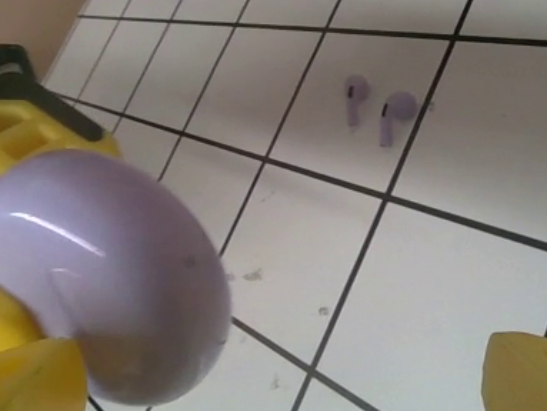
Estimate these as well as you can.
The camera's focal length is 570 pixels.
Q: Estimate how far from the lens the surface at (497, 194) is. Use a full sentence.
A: Relative to the camera, the surface at (497, 194) sits at a depth of 0.270 m.
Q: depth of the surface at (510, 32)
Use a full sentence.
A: The surface at (510, 32) lies at roughly 0.293 m from the camera.
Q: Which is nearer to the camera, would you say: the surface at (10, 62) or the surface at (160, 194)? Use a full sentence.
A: Out of the surface at (10, 62) and the surface at (160, 194), closest to the camera is the surface at (160, 194).
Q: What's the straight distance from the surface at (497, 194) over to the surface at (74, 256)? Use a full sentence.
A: The estimated distance from the surface at (74, 256) to the surface at (497, 194) is 0.232 m.
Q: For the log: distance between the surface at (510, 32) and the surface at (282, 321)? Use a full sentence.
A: From the surface at (510, 32) to the surface at (282, 321) it is 0.202 m.
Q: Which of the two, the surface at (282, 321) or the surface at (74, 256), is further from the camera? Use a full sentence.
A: Of the pair the surface at (282, 321) and the surface at (74, 256), the one farther out is the surface at (282, 321).
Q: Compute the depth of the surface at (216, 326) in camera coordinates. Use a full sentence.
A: Looking through the camera, the surface at (216, 326) is about 0.091 m away.
